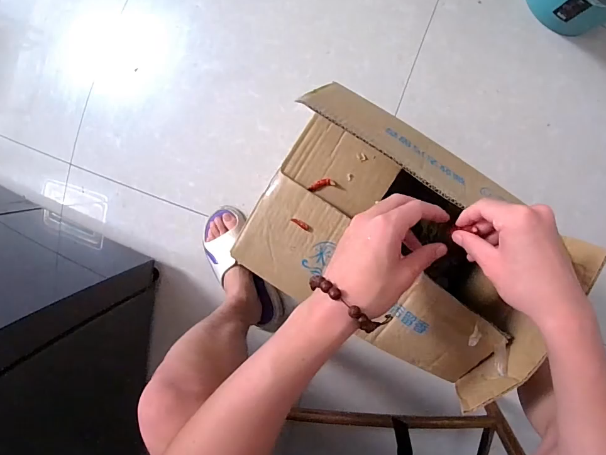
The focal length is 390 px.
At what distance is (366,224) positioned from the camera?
333 mm

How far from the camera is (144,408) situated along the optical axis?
335 mm

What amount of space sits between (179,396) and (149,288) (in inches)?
22.42

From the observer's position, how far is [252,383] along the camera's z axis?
29.2cm

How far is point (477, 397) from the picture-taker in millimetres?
387

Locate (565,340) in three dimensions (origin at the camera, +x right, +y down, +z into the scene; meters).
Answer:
(0.206, 0.091, 0.247)

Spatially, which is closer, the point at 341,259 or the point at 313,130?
the point at 341,259

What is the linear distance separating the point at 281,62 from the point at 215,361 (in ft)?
2.077

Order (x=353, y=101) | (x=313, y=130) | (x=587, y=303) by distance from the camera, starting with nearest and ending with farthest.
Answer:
(x=587, y=303) → (x=353, y=101) → (x=313, y=130)

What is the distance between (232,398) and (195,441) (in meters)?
0.050

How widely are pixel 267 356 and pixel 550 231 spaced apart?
0.257 metres

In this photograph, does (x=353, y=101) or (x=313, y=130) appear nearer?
(x=353, y=101)

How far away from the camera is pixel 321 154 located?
502mm

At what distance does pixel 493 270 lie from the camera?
0.979ft

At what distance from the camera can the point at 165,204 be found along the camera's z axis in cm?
88.5

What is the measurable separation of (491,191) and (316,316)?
26.9cm

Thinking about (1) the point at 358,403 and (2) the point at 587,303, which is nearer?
(2) the point at 587,303

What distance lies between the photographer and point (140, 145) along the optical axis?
87.8 cm

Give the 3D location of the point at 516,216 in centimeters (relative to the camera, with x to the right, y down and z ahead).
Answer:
(16.9, -1.0, 27.5)

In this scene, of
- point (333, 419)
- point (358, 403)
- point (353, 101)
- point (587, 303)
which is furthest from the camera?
point (358, 403)

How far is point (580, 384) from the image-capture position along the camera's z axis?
9.26 inches

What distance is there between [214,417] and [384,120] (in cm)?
36.3

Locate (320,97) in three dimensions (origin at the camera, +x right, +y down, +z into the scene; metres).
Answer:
(0.015, -0.140, 0.404)
